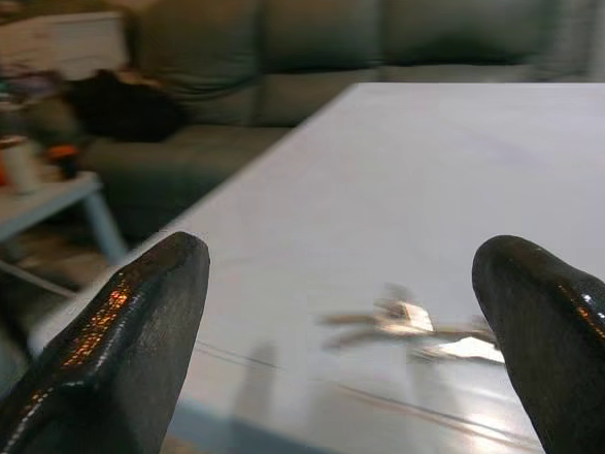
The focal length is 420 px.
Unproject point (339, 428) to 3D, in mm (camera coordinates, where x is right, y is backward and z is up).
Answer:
(17, -187, -91)

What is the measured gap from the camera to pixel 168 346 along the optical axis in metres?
0.076

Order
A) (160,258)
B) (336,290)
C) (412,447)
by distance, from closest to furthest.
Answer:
(160,258)
(412,447)
(336,290)

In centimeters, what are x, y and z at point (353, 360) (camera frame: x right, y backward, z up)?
(2.7, -22.0, -7.1)

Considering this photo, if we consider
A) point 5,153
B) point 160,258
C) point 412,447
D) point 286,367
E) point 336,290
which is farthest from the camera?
point 5,153

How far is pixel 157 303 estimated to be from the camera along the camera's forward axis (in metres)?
0.071

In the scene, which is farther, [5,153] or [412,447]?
[5,153]

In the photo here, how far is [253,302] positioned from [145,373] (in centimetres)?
20.5

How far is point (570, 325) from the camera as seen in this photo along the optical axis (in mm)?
67

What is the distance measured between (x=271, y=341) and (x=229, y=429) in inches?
2.18

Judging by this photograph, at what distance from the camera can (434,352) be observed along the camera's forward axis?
0.717 ft

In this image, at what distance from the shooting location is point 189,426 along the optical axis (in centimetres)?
20.4

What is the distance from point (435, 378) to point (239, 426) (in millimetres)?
98

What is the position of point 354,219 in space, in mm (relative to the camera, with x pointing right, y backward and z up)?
(45, -360, 6)

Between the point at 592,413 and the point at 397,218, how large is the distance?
0.298m

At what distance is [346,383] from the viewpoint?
0.208 m

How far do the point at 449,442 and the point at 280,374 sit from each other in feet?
0.284

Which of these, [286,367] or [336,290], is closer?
[286,367]

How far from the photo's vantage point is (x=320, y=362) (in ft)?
0.727

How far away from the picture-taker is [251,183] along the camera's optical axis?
0.448 metres

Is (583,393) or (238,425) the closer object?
(583,393)

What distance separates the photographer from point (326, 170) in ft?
1.516
